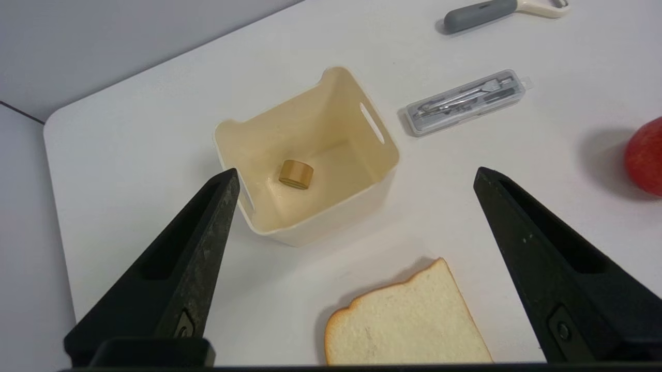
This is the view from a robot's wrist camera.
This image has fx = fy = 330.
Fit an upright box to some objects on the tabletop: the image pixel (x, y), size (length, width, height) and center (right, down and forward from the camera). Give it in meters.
- beige plastic bin: [332, 127], [0.126, 0.104, 0.114], [-0.013, -0.011, 0.304] m

